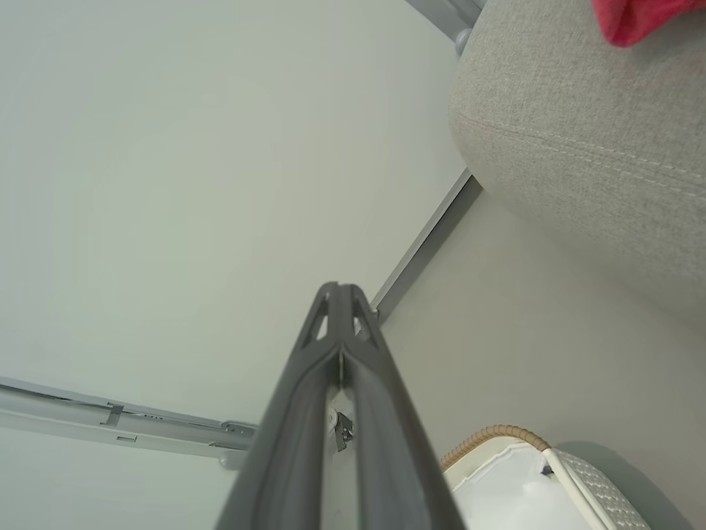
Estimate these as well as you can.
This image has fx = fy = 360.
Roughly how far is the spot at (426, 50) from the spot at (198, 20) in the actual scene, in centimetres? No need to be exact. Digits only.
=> 34
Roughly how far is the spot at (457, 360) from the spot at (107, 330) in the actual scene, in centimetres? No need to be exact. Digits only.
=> 67
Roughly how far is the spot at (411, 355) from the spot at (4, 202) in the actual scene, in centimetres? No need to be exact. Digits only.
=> 76
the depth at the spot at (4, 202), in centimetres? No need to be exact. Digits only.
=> 51
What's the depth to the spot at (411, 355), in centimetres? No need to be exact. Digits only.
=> 76
